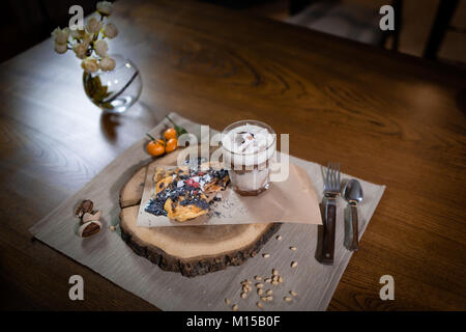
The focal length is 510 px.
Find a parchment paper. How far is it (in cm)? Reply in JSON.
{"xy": [251, 206], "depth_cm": 88.6}
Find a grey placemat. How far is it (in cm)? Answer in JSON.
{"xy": [207, 284], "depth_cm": 81.8}
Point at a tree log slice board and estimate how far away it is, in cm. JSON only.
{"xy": [186, 239], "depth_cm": 84.0}
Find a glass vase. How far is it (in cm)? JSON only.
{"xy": [114, 86], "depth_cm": 107.9}
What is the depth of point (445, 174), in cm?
97.6
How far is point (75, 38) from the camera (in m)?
0.97
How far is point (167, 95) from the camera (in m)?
1.19
